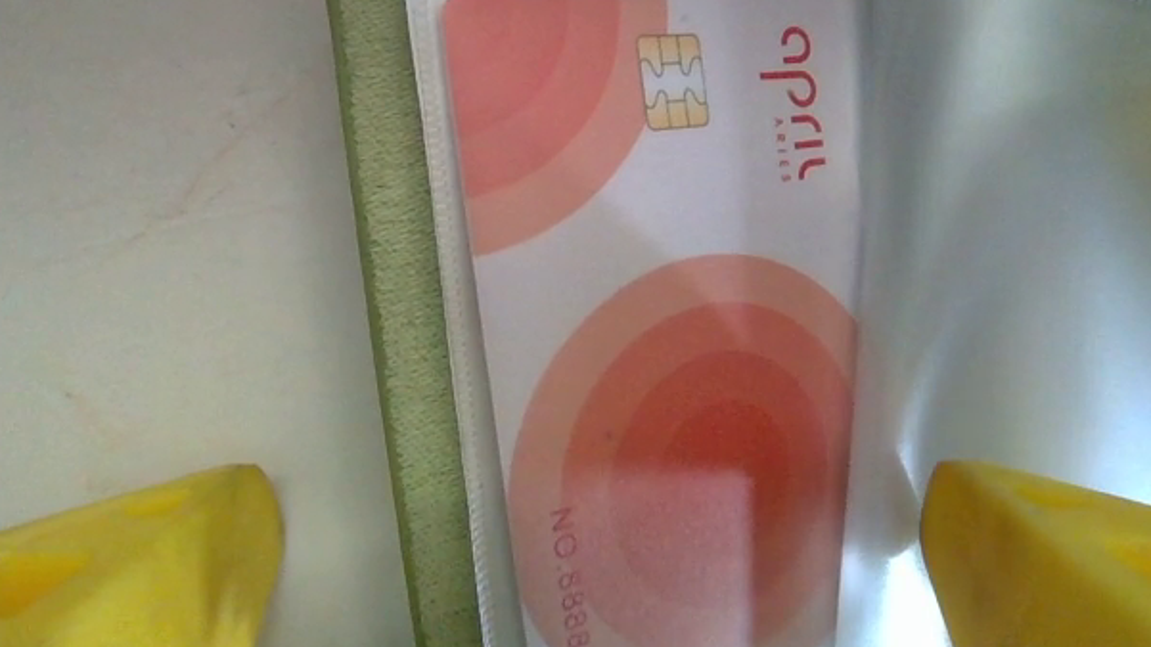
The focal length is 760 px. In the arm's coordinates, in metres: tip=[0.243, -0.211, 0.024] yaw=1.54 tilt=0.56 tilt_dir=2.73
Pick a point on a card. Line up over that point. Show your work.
Card: pixel (657, 138)
Spot straight below the gripper: (597, 502)
Offset right in the image ≈ 0.008 m
Offset up in the image ≈ 0.045 m
Image right, in the arm's axes = (cos(yaw), sin(yaw)) = (cos(1.54), sin(1.54)) = (0.031, 1.000)
Image up, in the arm's axes = (-sin(yaw), cos(yaw)) = (-1.000, 0.031)
Move = offset right × image right + offset up × image up = 0.008 × (0.031, 1.000) + 0.045 × (-1.000, 0.031) = (-0.045, 0.009) m
Goal = tip + move = (0.243, -0.211) + (-0.045, 0.009) = (0.198, -0.202) m
Distance to move = √((-0.045)² + 0.009²) = 0.046 m
Lined up already (within 0.02 m)? 0.046 ≥ 0.02, so no
